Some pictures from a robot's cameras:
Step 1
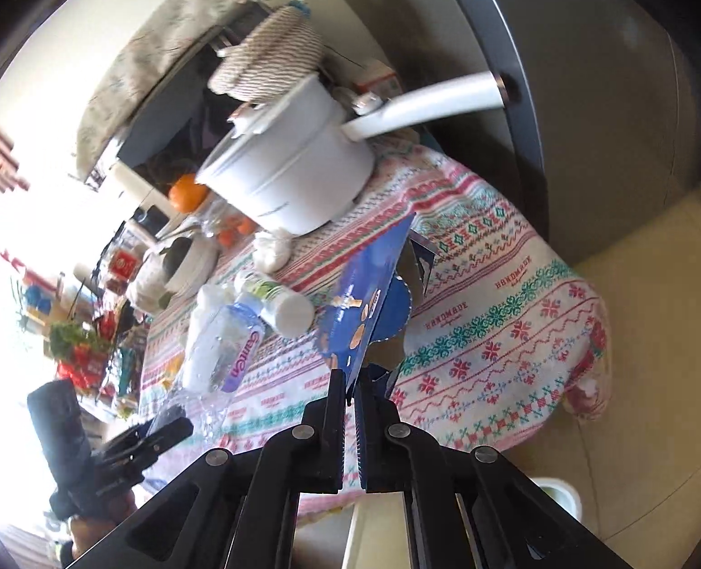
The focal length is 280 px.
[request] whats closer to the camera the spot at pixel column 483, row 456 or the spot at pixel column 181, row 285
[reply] spot at pixel column 483, row 456
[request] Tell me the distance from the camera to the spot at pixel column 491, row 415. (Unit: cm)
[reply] 15.8
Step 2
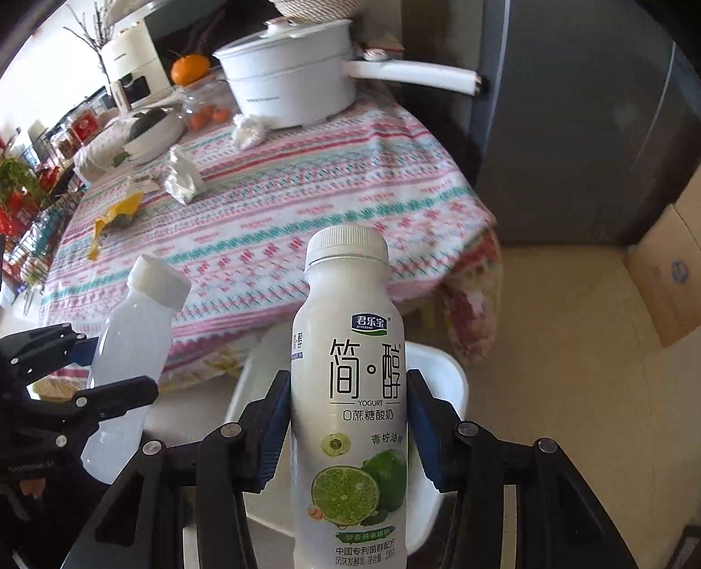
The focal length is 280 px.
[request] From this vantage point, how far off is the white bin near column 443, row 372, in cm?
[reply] 26.1
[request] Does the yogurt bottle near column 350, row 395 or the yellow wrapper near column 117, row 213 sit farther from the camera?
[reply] yellow wrapper
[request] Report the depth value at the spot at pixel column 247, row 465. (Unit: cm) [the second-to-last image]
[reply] 6.5
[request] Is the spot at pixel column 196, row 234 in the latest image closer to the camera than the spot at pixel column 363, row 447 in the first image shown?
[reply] No.
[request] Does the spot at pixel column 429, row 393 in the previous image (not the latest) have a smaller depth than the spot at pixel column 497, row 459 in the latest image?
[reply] No.
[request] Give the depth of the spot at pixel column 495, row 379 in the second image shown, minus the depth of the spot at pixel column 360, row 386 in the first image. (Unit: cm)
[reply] 35.8
